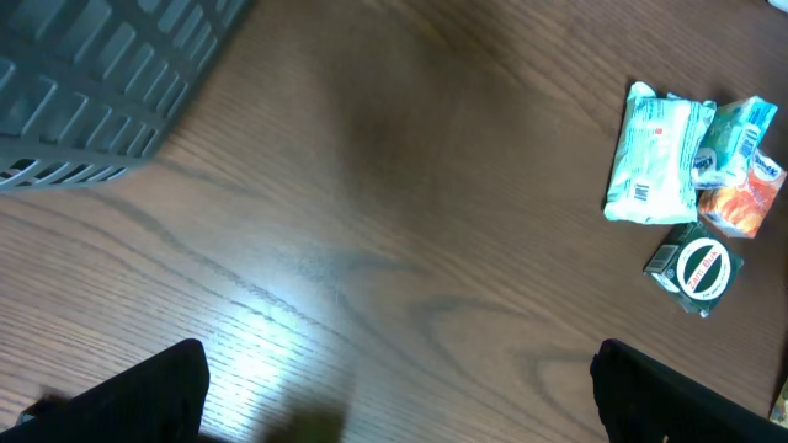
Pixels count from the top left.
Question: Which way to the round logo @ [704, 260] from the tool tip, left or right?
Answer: right

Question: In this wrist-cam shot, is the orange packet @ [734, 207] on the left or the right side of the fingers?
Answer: right

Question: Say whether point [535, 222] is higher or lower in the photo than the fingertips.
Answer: higher

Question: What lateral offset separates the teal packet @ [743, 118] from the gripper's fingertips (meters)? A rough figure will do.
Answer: right by 0.29 meters

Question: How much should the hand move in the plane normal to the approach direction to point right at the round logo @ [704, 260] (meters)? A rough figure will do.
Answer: right by 0.28 meters, then down by 0.12 meters

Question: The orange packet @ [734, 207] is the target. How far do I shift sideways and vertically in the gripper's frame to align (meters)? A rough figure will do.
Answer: right by 0.30 meters, then down by 0.07 meters

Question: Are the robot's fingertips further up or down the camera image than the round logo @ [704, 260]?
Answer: down

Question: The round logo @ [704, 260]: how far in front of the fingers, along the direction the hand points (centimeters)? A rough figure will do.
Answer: 24 centimeters

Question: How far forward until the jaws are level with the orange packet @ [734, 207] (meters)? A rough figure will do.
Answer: 0.25 meters

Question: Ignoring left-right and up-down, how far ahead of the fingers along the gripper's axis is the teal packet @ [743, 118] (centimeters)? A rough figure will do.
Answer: 27 centimeters

